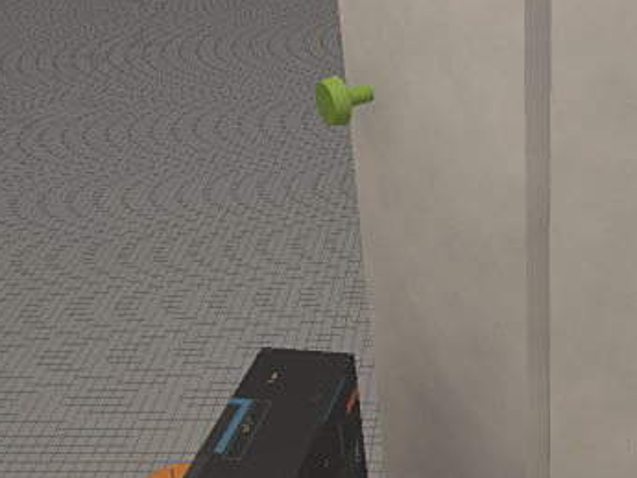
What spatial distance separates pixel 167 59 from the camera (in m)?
1.876

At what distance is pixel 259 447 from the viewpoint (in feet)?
1.732

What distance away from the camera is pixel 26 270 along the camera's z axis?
119.6 centimetres

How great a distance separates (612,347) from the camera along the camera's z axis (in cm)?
49.7

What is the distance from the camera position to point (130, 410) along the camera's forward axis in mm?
926
